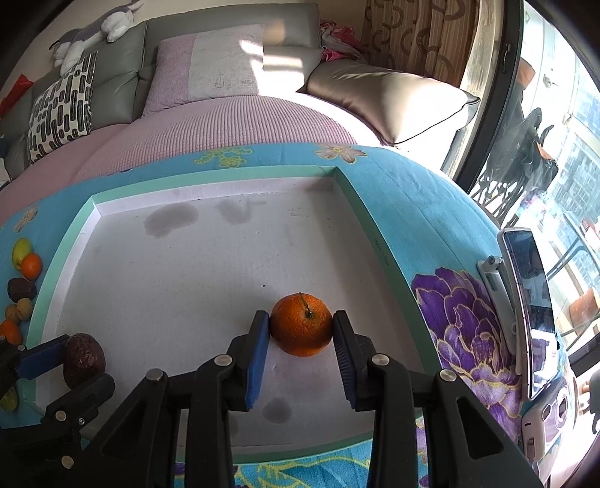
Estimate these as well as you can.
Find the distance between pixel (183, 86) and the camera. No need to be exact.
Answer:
approx. 48 centimetres
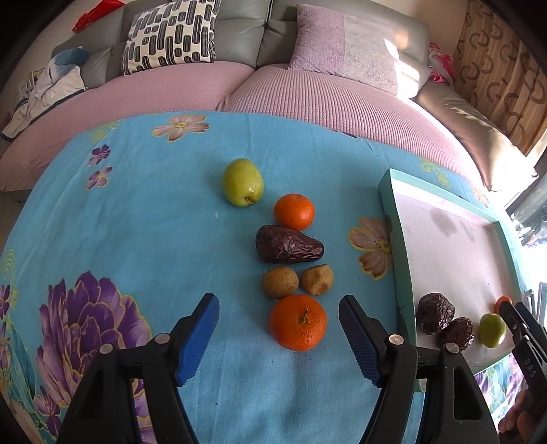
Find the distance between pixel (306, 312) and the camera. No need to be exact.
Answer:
approx. 13 centimetres
